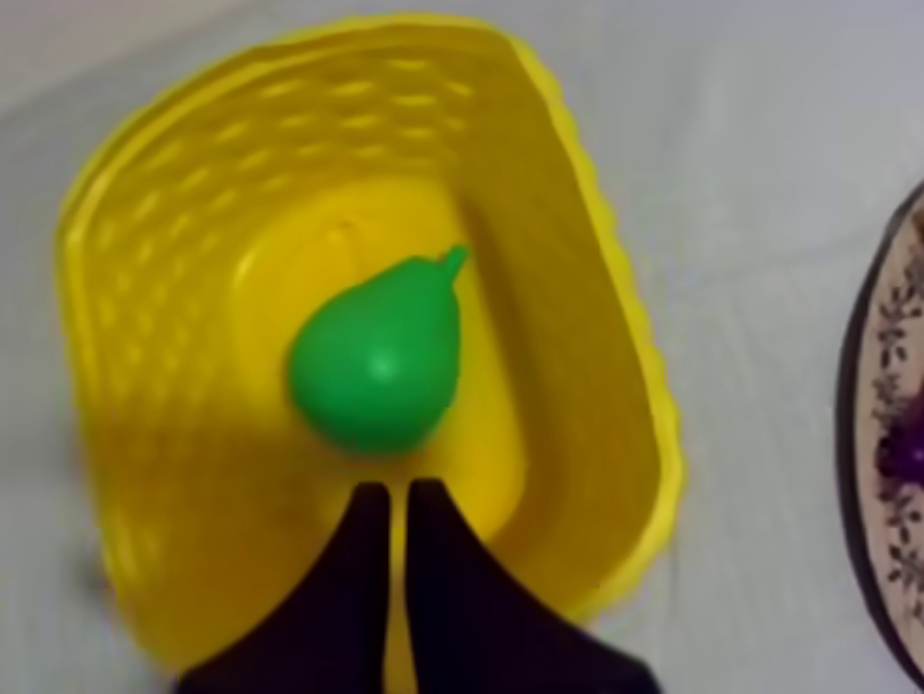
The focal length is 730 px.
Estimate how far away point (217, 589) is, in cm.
25.8
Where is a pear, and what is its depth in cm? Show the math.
Position in the image: (378, 353)
Endpoints: (367, 454), (379, 271)
Size in pixels = √((379 − 367)² + (454 − 271)²) = 183 px
Physical size ≈ 7.7 cm
Depth = focal length × physical size / size in pixels = 730 × 7.7 / 183 = 30.7 cm
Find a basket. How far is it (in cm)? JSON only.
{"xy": [191, 268], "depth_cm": 33.4}
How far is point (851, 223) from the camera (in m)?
0.32
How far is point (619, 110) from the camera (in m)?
0.35
